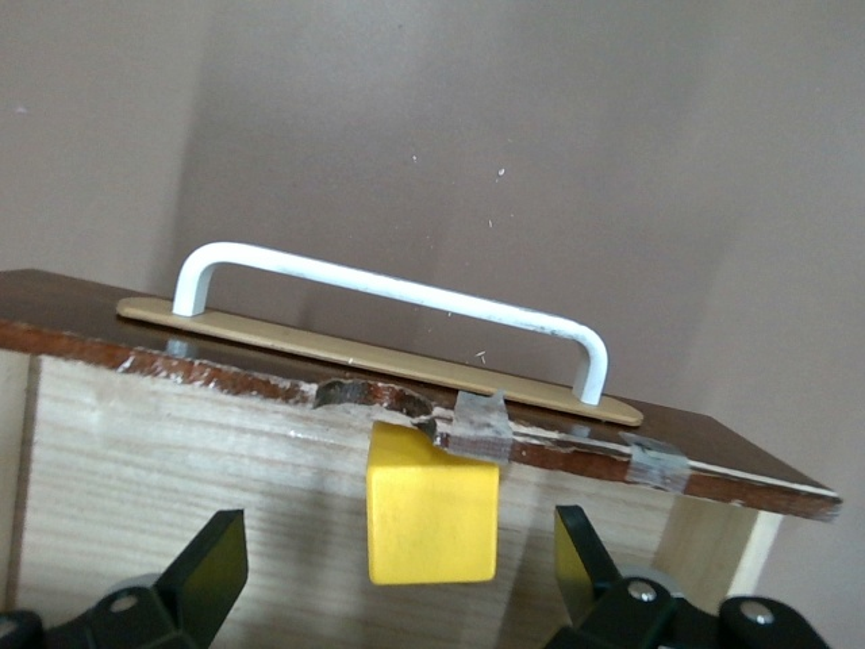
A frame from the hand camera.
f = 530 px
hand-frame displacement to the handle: Left 0.08 m / up 0.07 m / forward 0.03 m.
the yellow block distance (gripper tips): 0.03 m.
